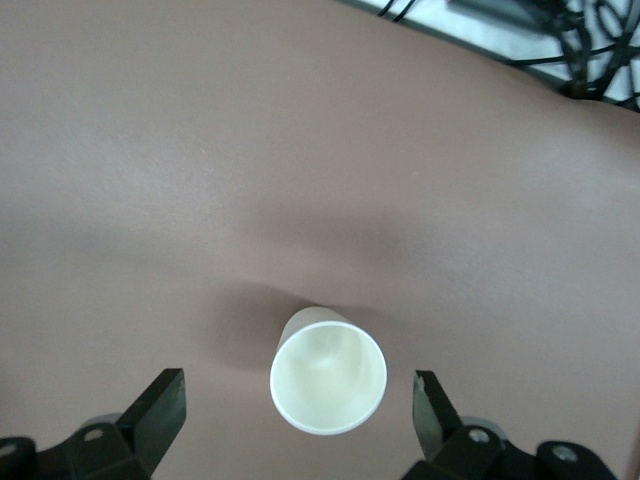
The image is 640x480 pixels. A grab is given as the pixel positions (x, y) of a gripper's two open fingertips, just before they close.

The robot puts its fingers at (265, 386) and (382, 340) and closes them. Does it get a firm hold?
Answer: Yes

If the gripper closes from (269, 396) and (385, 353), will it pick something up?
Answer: Yes

